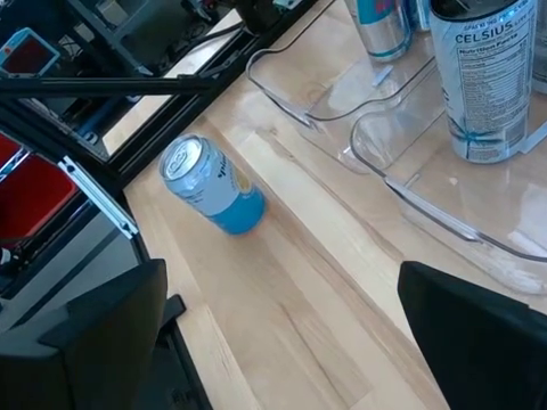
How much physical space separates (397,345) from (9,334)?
0.303 m

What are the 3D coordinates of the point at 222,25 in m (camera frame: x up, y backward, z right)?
(0.342, -0.697, -0.097)

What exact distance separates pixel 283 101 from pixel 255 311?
0.289 meters

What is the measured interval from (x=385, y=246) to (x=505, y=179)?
0.115 m

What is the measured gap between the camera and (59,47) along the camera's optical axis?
2276 millimetres

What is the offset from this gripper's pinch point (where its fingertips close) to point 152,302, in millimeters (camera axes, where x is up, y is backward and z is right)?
(-5, 19, -34)

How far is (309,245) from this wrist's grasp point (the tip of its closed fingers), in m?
0.285

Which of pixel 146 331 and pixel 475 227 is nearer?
pixel 146 331

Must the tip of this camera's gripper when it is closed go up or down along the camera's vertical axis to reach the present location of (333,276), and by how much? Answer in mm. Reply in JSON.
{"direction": "down", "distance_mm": 50}

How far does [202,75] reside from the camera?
578 millimetres

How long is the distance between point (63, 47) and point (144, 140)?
223.0cm

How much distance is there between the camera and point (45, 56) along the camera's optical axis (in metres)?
2.114

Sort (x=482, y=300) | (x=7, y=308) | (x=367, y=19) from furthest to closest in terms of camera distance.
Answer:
1. (x=7, y=308)
2. (x=367, y=19)
3. (x=482, y=300)

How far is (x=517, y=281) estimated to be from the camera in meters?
0.291

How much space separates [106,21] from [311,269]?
2.944 meters

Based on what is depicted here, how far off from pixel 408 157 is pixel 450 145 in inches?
1.55

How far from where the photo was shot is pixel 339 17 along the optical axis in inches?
21.47

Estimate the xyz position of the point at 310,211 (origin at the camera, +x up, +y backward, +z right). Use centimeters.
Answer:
(-0.7, -41.1, 4.0)

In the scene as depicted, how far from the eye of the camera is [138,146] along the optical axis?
62.5 cm

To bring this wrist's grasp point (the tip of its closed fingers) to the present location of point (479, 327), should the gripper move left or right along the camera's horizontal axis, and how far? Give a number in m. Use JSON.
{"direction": "right", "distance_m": 0.038}

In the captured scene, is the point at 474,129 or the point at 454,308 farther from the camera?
the point at 474,129

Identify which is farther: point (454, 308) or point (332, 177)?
point (332, 177)

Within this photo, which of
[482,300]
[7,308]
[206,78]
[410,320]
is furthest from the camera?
[7,308]

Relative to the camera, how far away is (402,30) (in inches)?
16.72

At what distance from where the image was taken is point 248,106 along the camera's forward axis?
1.804 ft

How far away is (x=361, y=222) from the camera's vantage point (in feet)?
1.232

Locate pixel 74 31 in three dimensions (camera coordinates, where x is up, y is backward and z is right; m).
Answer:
(1.106, -2.258, -1.266)
